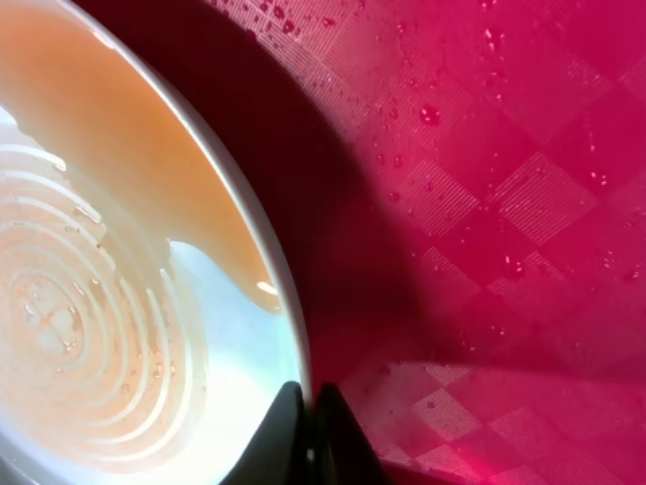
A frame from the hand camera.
Tell me the distance from the camera to the spot at pixel [572, 307]. Measure in metres. Number only.
0.079

If I'm looking through this camera, how far away is the spot at pixel [555, 208] (metres)? Number only.
0.073

Camera-to-spot at pixel [284, 99] range (metres)? Number only.
0.084

Could you check which is nearer to the camera, the spot at pixel [8, 170] or the spot at pixel [342, 84]?
spot at pixel [342, 84]

From this vantage point, how far off is the spot at pixel [506, 101] (metres)? Number only.
0.069

